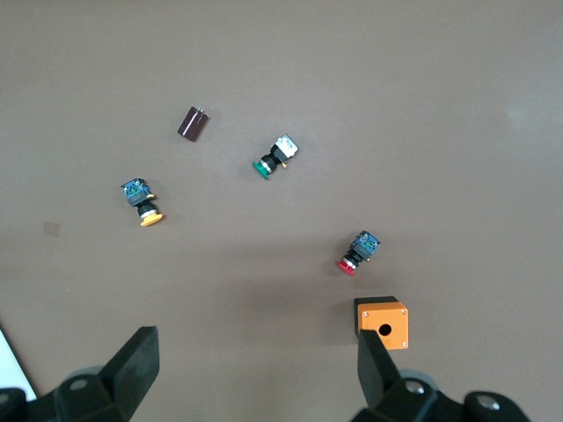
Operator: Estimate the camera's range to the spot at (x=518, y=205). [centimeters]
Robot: 61.4
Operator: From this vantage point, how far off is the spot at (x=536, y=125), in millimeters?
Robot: 600
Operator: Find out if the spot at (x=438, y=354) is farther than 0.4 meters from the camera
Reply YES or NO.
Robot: YES
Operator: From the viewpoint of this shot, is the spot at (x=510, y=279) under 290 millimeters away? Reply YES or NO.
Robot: NO
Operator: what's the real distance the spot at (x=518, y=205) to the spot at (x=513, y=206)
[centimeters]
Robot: 1.0
